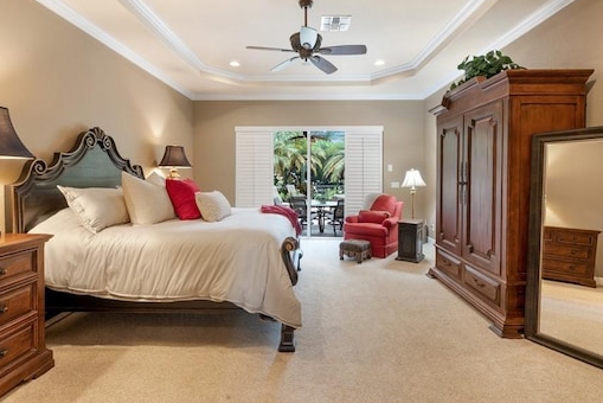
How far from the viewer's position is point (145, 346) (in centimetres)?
255

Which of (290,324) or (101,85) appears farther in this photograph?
(101,85)

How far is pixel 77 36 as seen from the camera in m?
3.20

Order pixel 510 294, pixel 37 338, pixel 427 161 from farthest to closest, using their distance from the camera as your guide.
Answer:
pixel 427 161
pixel 510 294
pixel 37 338

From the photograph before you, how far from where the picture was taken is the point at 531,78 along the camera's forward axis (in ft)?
8.26

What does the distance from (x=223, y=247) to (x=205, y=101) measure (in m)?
4.79

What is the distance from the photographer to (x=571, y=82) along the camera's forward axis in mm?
2520

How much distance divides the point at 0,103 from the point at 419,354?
3588 millimetres

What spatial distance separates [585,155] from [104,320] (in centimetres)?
406

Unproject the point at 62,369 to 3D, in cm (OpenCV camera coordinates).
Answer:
(-157, 109, 225)

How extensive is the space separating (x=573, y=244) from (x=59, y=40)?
4595mm

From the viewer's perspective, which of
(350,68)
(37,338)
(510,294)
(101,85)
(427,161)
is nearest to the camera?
(37,338)

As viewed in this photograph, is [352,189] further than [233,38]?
Yes

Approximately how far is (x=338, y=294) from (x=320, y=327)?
2.58 ft

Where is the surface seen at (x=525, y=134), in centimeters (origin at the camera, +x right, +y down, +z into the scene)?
(179, -54, 259)

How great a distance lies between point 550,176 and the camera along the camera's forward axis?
248 centimetres

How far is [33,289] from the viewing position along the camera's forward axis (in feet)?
7.08

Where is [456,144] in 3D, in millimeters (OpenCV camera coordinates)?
(1700, -636, 3567)

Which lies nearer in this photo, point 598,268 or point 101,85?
point 598,268

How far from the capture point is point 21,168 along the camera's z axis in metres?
2.67

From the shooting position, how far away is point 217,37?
403 centimetres

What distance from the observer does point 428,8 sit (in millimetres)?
3314

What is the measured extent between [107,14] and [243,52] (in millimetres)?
1818
